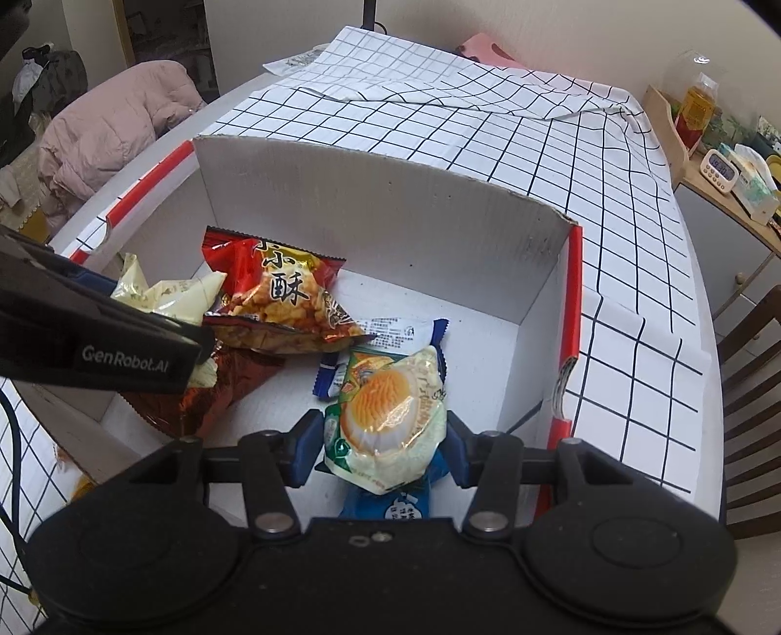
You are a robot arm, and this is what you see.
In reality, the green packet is 49mm wide.
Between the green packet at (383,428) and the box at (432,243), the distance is 153mm.
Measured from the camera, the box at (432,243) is 240mm away.
